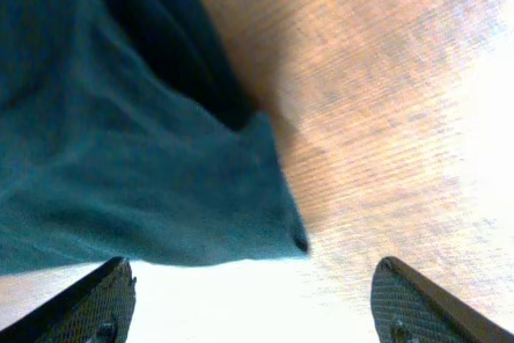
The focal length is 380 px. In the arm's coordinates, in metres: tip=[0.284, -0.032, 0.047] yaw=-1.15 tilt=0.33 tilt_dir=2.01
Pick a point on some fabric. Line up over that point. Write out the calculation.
Fabric: pixel (79, 138)
Spot straight below the gripper: (302, 165)
Error right in the picture ~ -0.101 m
Error up in the picture ~ -0.001 m
Picture right, in the arm's axes = (cos(yaw), sin(yaw)) = (cos(-1.15), sin(-1.15)) = (0.408, -0.913)
Picture up, in the arm's axes = (-sin(yaw), cos(yaw)) = (0.913, 0.408)
Move = error right * picture right + error up * picture up = -0.101 * (0.408, -0.913) + (-0.001) * (0.913, 0.408) = (-0.042, 0.092) m
Target = tip + move = (0.284, -0.032) + (-0.042, 0.092) = (0.242, 0.060) m
Length of the move = sqrt((-0.042)**2 + 0.092**2) = 0.101 m
Already lined up (within 0.02 m)? 0.101 >= 0.02, so no
